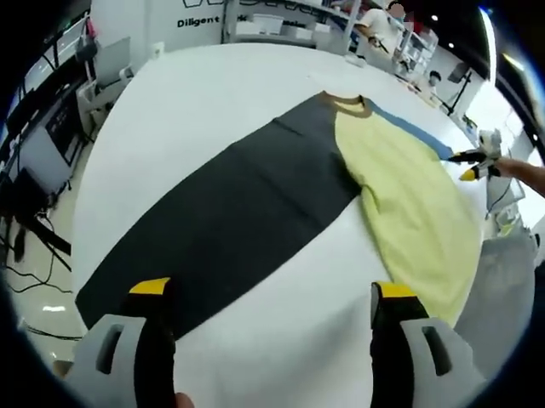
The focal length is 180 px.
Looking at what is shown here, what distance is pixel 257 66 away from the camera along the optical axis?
38.2 centimetres

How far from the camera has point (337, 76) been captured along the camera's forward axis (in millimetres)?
454

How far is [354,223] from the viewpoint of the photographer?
0.554 feet

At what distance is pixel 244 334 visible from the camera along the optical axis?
0.344 ft

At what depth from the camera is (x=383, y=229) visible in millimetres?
165

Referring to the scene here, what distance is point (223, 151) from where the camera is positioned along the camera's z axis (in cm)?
19.0

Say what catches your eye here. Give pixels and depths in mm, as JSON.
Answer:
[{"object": "garment", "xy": [409, 204], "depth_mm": 194}, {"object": "big white table", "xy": [213, 110], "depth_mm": 234}, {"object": "long black panel", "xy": [230, 222], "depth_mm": 149}]

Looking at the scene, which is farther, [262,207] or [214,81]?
[214,81]

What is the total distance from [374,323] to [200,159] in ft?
0.68

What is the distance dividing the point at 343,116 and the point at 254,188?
0.719 ft

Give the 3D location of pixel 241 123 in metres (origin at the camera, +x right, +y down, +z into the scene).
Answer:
(-0.047, -0.108, 0.224)

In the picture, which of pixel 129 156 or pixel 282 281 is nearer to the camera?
pixel 282 281

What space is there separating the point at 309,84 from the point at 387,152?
0.803ft

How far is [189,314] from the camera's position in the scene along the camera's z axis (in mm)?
104

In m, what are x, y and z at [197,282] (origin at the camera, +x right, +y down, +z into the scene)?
(-0.059, 0.060, 0.119)

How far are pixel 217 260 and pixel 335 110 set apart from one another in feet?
0.98

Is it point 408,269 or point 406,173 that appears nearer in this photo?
point 408,269

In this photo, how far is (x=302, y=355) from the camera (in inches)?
3.95
